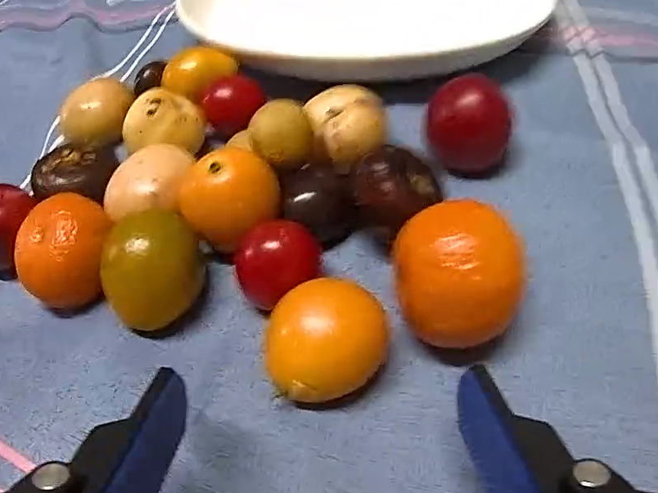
Q1. how wide the yellow fruit located at 327,333 is? Answer in a sentence.
A1. For the yellow fruit located at 327,333, the width is 3.5 cm.

Q2. Is the white plate or is the red tomato located at 277,256 the farther one from the camera? Answer in a sentence.
A2. From the camera's viewpoint, the farther of the white plate and the red tomato located at 277,256 is the white plate.

